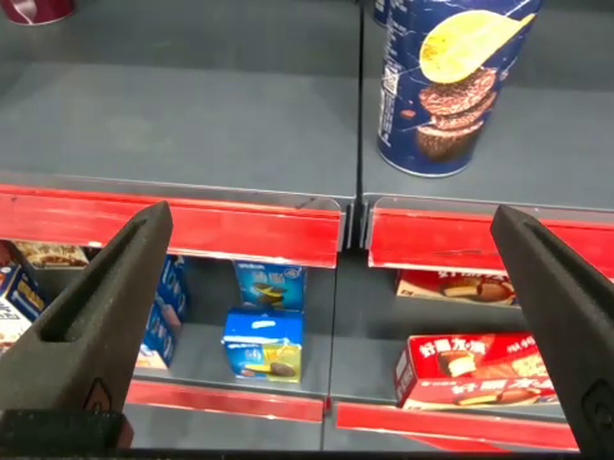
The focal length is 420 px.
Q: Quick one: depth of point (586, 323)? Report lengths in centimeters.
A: About 8.4 centimeters.
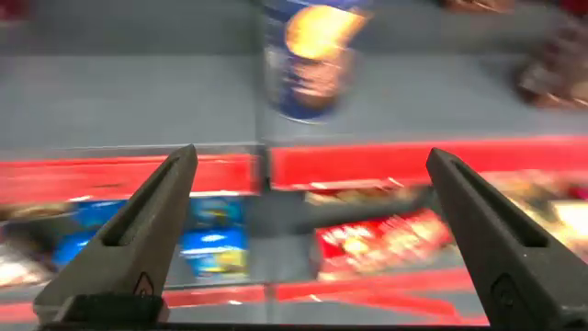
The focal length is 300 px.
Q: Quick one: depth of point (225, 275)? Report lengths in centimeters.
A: About 58.6 centimeters.
